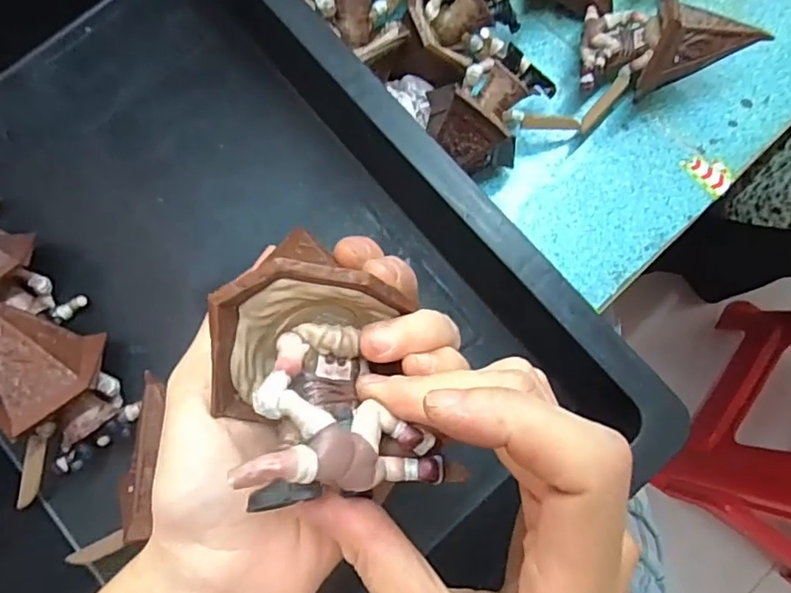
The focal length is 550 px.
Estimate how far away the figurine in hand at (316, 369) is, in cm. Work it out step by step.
Edges: (296, 230), (367, 493)
Actual span ≈ 7.8 cm
Apparent span = √((367 - 296)² + (493 - 230)²) = 272 px
Distance = focal length · actual span / apparent span = 550 · 7.8 / 272 = 15.8 cm
